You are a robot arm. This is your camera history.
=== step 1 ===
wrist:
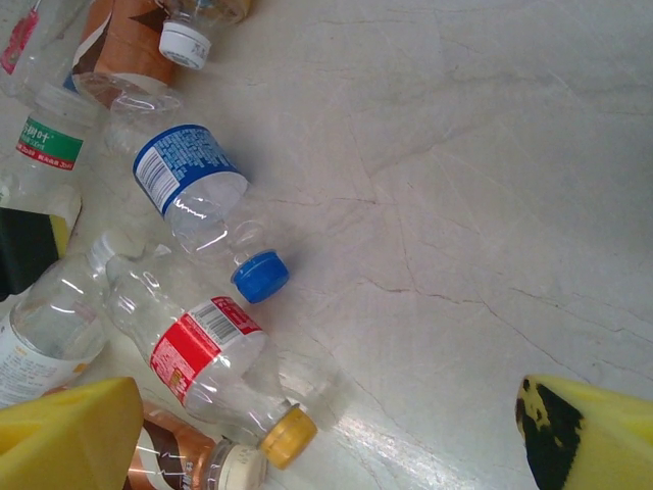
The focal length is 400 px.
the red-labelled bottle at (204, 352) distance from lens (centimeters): 21
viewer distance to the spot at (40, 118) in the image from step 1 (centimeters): 31
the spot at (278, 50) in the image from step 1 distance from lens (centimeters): 27
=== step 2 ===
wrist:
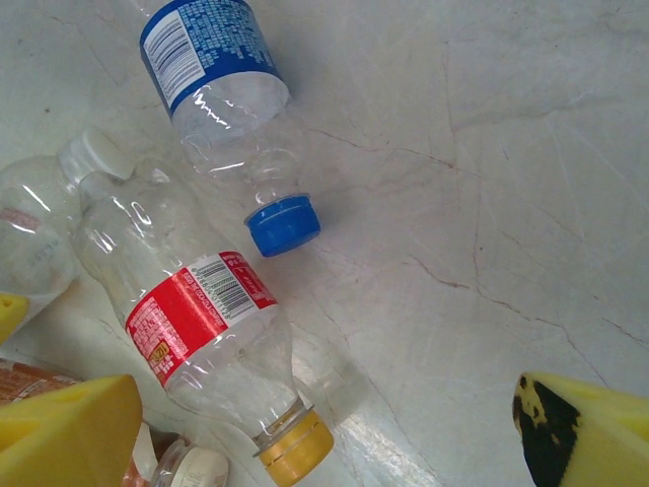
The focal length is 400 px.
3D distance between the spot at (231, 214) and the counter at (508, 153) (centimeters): 14
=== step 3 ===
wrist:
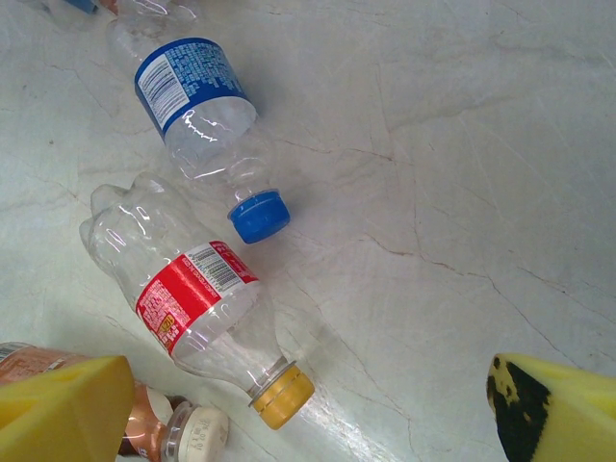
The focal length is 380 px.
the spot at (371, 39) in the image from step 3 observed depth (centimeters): 22
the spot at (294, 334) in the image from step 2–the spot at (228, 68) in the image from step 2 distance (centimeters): 13
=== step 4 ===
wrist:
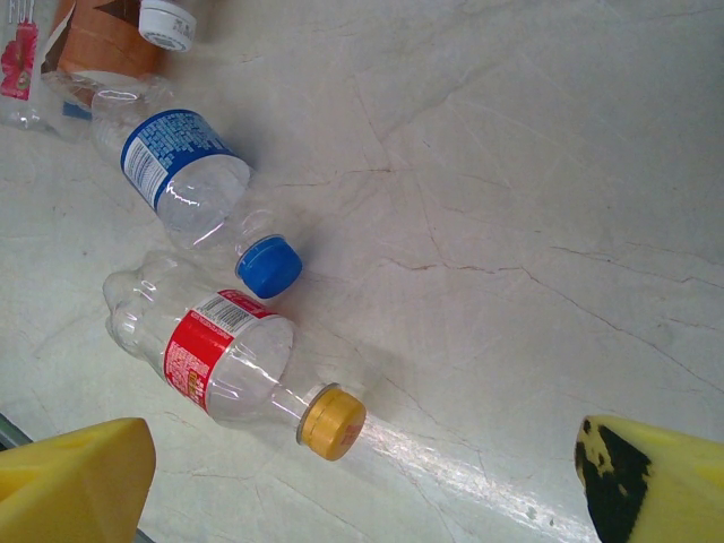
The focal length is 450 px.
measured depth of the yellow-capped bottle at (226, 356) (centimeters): 20
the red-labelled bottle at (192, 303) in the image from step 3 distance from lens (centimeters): 18
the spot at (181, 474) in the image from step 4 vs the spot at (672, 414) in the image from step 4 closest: spot at (672, 414) in the image from step 4
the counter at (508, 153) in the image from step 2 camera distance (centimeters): 17
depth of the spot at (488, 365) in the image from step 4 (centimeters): 20
